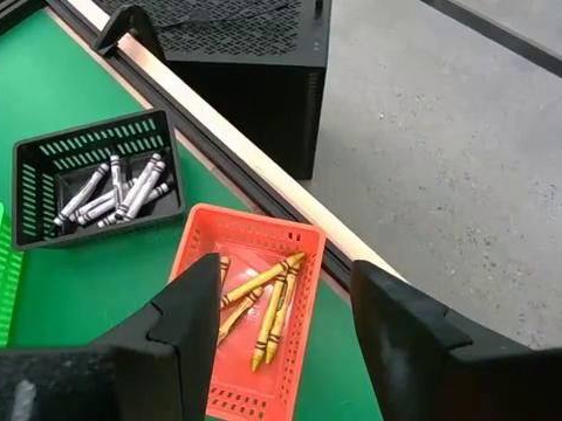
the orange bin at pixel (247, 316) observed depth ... 33.1 centimetres
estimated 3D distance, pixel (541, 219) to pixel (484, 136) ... 32.2 centimetres
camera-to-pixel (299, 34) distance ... 80.0 centimetres
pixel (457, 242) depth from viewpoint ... 119.2 centimetres
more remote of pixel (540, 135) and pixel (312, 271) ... Pixel (540, 135)
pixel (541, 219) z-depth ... 120.7 centimetres
